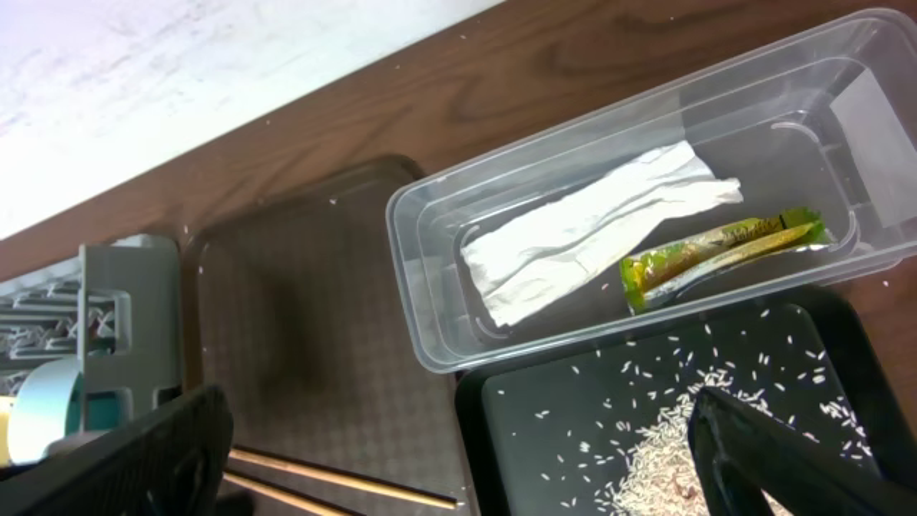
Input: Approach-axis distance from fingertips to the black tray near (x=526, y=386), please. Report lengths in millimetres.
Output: 228 mm.
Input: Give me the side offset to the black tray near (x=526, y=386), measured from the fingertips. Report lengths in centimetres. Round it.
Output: 6 cm right.
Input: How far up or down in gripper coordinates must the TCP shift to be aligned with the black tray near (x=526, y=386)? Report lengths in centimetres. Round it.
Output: 18 cm down.
